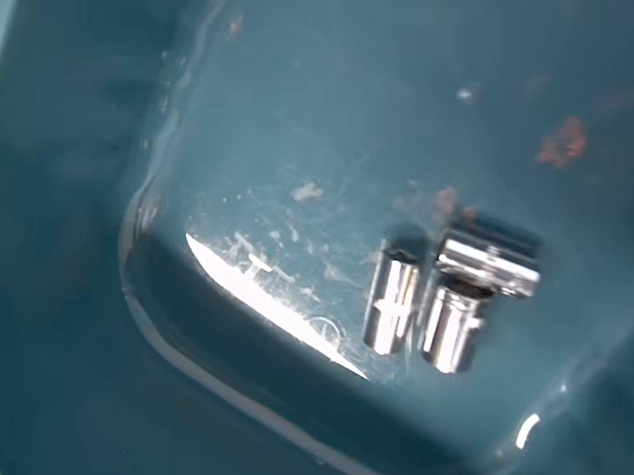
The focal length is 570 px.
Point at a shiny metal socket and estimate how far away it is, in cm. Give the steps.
Location: (390, 306)
Edges: (380, 355), (403, 252)
Apparent size = √((403 − 380)² + (355 − 252)²) = 106 px
Actual size ≈ 3.0 cm
Distance from the camera = focal length × actual size / apparent size = 570 × 3.0 / 106 = 16.1 cm
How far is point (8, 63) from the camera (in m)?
0.104
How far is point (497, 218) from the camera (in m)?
0.154
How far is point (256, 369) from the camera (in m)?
0.177
